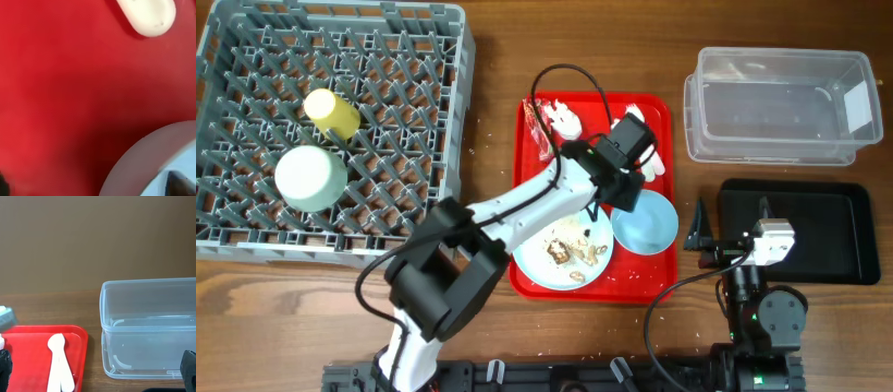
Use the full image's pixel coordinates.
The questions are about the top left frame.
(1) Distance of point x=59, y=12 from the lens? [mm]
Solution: 128 mm
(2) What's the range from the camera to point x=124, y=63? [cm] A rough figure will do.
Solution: 14 cm
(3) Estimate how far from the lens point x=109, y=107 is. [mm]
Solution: 141 mm
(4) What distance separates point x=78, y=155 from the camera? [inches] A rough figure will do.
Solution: 6 in
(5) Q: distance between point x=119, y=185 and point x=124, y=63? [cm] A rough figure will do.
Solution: 6 cm
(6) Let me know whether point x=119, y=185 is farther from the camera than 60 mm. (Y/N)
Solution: Y
